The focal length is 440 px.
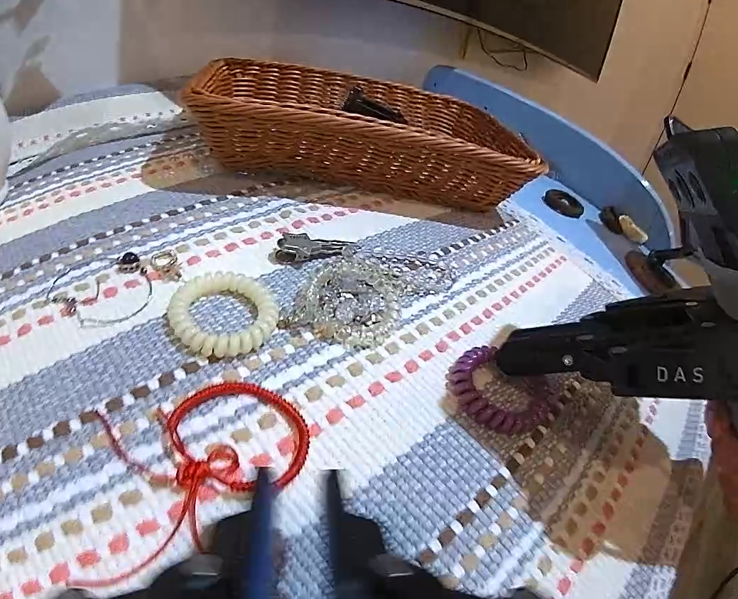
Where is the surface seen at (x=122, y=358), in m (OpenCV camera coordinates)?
(-0.109, 0.024, 0.171)

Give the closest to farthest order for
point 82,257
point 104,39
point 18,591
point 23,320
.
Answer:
1. point 18,591
2. point 23,320
3. point 82,257
4. point 104,39

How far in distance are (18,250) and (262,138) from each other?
17.9cm

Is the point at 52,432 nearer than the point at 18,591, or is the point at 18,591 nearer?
the point at 18,591

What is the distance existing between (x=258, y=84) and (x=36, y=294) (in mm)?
314

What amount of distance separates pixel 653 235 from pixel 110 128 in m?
0.605

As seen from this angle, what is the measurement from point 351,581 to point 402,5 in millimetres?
688

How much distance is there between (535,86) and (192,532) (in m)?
1.139

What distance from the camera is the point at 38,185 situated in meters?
0.262

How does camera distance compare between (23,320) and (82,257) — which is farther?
(82,257)

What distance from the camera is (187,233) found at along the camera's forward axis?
0.819ft

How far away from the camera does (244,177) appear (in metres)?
0.317

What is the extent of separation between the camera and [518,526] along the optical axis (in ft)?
0.522

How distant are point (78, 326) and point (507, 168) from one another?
301mm

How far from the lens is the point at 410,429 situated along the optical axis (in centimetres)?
18.4

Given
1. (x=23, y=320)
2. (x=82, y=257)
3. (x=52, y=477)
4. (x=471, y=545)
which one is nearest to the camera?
(x=52, y=477)

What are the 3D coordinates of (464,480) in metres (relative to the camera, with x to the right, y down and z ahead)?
(0.043, 0.075, 0.171)

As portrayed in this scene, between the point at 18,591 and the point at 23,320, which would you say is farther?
the point at 23,320

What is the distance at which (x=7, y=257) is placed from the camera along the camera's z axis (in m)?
0.198

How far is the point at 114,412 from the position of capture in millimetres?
150

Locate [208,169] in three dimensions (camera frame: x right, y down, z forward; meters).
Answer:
(-0.122, -0.107, 0.319)

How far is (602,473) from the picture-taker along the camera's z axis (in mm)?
192

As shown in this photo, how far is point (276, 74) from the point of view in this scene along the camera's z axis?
1.314ft
